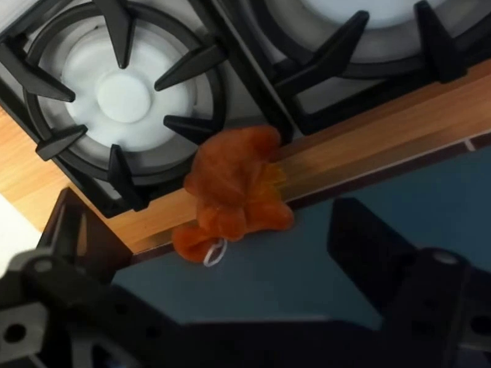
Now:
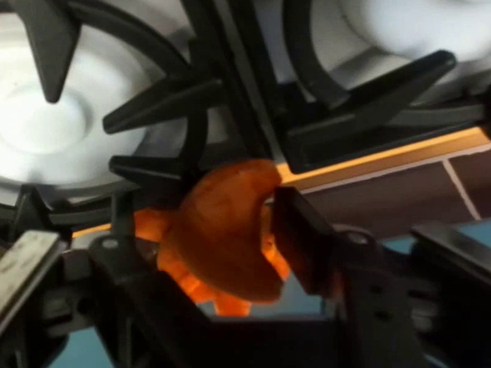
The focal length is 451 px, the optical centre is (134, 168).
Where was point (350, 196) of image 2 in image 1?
[382, 179]
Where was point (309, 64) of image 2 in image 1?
[277, 33]
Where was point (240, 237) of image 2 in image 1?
[250, 166]
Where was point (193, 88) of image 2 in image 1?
[203, 53]
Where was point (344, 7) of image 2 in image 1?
out of view
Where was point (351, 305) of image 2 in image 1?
on the gripper
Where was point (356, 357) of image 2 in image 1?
on the gripper
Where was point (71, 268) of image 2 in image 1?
on the gripper
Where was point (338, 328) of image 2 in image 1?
on the gripper
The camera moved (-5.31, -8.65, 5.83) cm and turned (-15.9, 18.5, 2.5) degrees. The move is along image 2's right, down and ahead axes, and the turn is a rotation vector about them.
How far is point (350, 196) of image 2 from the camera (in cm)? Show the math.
In image 1: (382, 179)
Lens distortion: small
Corrected for the turn = (382, 179) rotated by (15.9, -18.5, -2.5) degrees = (218, 49)
Shift in y = 49 - 196 = -147 px
Pixels from centre = 49 - 168 = -119 px
Depth = (focal length * move down - pixels from centre * move ahead) / shift = (451 * (-8.65) - (-119) * 5.83) / (-147) = (-3901.15 - (-693.77)) / (-147) = -3207.38 / (-147) = 21.8 cm
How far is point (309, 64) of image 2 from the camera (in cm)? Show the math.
In image 1: (277, 33)
Lens distortion: small
Corrected for the turn = (277, 33) rotated by (15.9, -18.5, -2.5) degrees = (125, -113)
Shift in x = 125 - 309 = -184 px
Pixels from centre = 125 - 134 = -9 px
Depth = (focal length * move right - pixels from centre * move ahead) / shift = (451 * (-5.31) - (-9) * 5.83) / (-184) = (-2394.81 - (-52.47)) / (-184) = -2342.34 / (-184) = 12.7 cm
